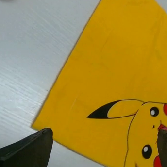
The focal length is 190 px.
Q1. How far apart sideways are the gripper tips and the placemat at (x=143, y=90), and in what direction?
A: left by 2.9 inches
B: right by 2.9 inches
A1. B

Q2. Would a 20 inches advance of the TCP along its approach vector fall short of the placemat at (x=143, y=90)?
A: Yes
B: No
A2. B

